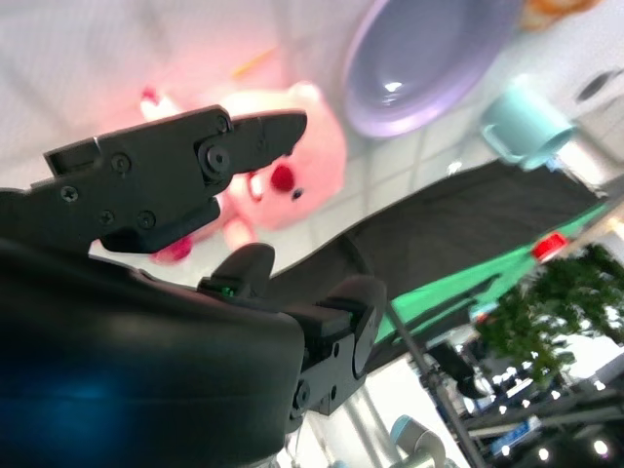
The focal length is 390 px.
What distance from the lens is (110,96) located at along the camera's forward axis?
0.26 meters

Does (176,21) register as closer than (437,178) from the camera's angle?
Yes

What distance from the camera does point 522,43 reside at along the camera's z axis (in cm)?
46.7

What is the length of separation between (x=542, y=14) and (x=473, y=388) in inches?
116.82

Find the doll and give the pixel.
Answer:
(297, 157)

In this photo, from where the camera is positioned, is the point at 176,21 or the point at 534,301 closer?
the point at 176,21

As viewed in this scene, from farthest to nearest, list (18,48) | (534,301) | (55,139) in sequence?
(534,301) → (55,139) → (18,48)

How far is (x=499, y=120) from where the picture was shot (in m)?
0.54

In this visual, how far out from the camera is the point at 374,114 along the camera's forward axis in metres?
0.41

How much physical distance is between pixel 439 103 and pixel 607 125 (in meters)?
1.60

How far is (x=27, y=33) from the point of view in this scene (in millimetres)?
213

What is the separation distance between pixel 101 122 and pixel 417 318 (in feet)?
3.18

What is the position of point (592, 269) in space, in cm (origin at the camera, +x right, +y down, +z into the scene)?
(243.2, 28.7, 333.2)

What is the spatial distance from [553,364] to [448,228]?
3185mm

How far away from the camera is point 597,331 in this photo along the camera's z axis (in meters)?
3.44

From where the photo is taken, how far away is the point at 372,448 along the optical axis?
1542 mm

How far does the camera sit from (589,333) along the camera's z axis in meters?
3.46

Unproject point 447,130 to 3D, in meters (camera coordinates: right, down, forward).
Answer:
(0.193, -0.156, 0.561)
